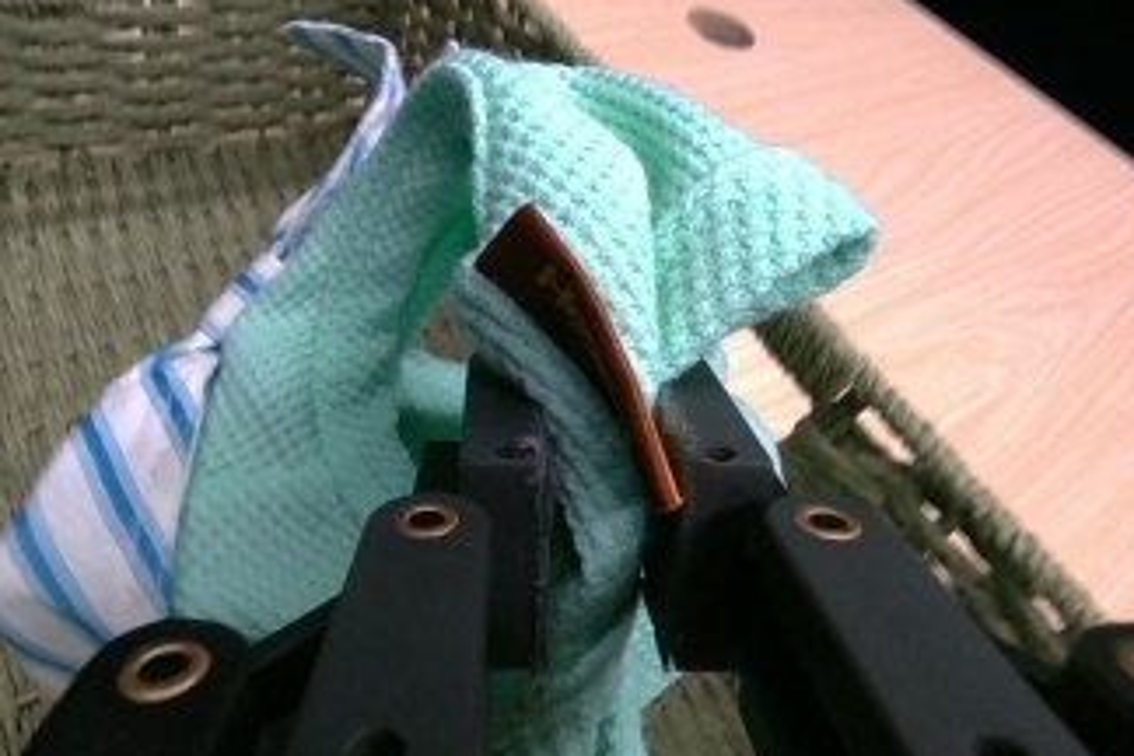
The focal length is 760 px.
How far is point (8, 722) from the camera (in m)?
0.177
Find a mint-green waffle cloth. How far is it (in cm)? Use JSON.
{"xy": [712, 232], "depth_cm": 9.5}
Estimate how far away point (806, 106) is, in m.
0.477
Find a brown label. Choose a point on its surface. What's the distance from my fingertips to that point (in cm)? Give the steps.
Where the fingertips would meet: at (579, 404), depth ≈ 11.4 cm
Brown label: at (526, 260), depth ≈ 8.7 cm
Forward = object depth − fingertip depth = 8.7 − 11.4 = -2.7 cm
Right of the fingertips ≈ -0.8 cm
Down from the fingertips ≈ -1.8 cm
Total distance = √(forward² + right² + down²) = √((-2.7)² + (-0.8)² + (-1.8)²) = 3.3 cm
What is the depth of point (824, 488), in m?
0.172
